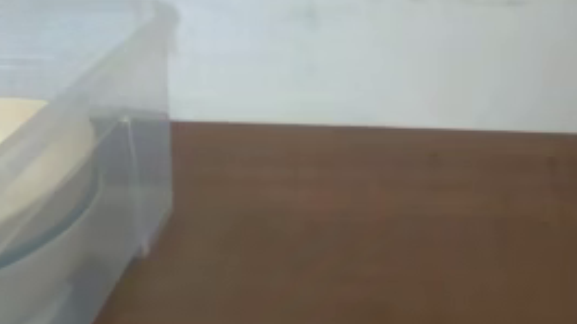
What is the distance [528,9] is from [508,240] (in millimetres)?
209

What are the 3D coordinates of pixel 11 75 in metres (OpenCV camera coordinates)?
(-0.178, -0.056, 0.500)

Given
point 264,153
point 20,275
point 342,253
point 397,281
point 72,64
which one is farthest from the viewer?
point 264,153

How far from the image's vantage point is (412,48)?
58.6 centimetres

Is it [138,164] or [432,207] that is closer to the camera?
[138,164]

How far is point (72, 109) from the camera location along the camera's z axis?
0.322 m

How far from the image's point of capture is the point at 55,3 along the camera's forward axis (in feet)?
1.573

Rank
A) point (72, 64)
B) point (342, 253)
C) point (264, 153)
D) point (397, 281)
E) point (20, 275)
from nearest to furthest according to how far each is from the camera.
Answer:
point (20, 275)
point (397, 281)
point (342, 253)
point (72, 64)
point (264, 153)

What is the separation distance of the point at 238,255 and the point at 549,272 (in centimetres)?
19.4

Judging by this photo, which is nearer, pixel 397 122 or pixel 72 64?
pixel 72 64

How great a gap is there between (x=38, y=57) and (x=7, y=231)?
20.9 centimetres

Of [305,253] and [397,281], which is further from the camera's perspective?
[305,253]

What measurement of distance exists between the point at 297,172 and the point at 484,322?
0.712ft

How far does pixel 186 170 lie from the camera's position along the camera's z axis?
564 mm

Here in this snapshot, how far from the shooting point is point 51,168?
12.80 inches

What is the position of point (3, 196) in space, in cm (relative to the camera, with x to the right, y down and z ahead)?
(-11.2, 1.5, 30.2)

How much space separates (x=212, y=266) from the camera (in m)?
0.442

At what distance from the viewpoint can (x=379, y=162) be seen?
56.0 cm

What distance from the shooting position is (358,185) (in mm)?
527

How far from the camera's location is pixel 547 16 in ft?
1.809

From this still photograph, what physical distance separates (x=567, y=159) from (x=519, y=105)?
0.068 m

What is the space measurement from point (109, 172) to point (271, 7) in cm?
26.0

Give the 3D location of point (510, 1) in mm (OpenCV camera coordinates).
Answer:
(179, -129, 552)
